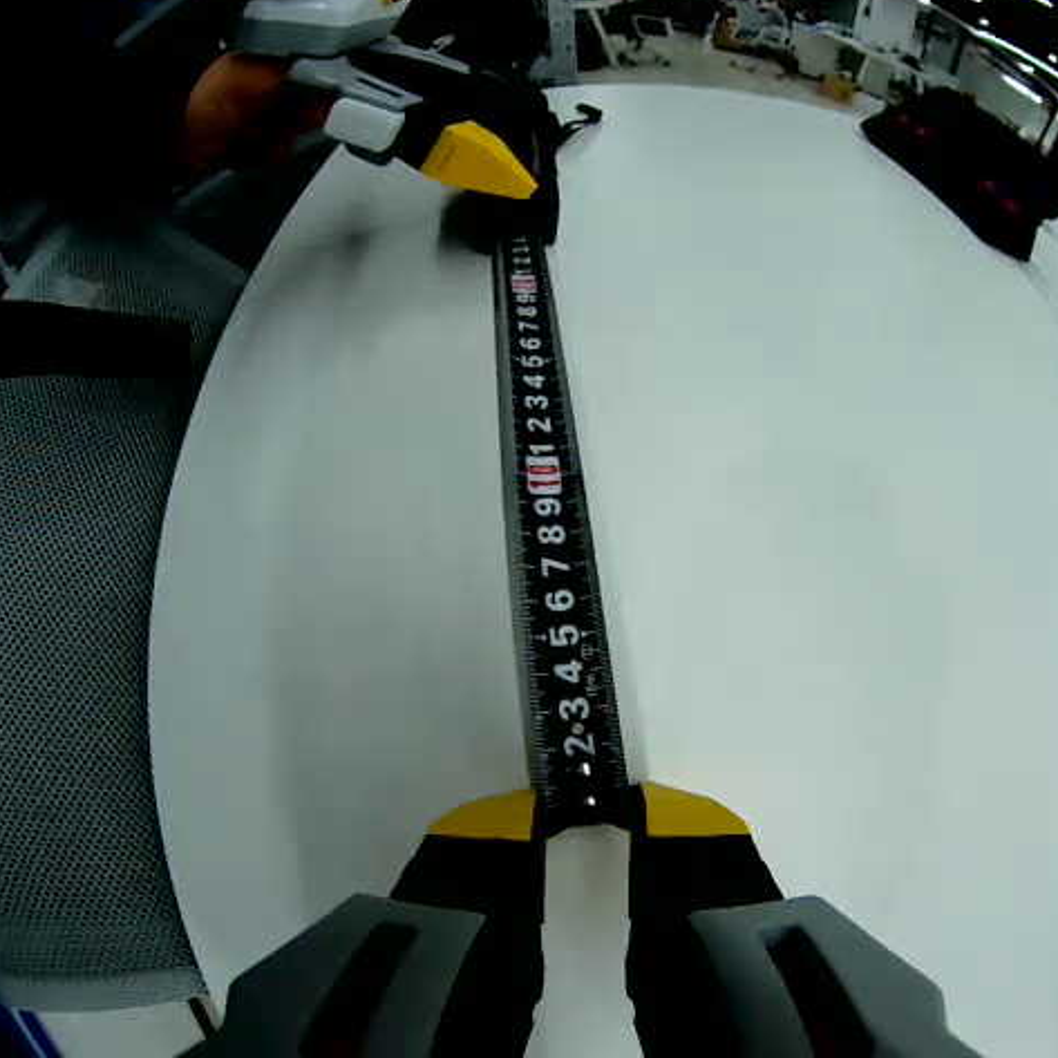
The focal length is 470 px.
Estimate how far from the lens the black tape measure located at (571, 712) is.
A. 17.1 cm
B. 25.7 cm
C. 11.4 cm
C
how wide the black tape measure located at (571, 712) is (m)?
0.021 m
